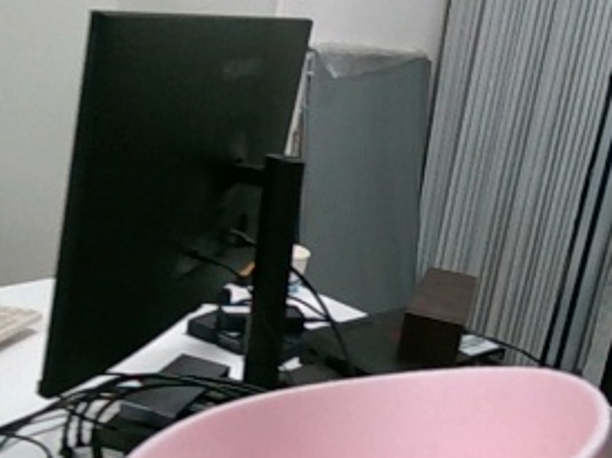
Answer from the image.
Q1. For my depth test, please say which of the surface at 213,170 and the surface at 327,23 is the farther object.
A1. surface at 327,23

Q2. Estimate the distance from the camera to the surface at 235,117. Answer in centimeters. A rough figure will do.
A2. 95

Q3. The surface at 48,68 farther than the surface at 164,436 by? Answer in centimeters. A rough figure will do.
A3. 244

